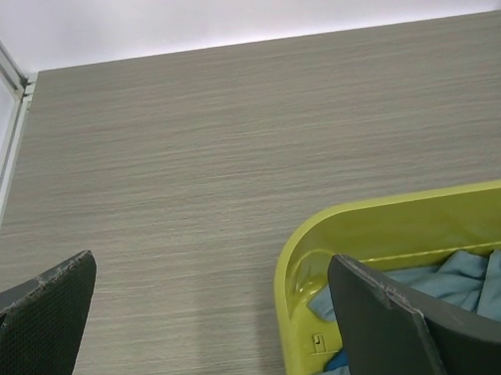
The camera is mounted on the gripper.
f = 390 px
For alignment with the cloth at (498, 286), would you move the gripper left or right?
To center on the cloth at (498, 286), the arm must translate right.
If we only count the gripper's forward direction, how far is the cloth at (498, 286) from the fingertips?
Measured along the approach axis, the fingertips are short of the cloth at (498, 286) by 103 millimeters.
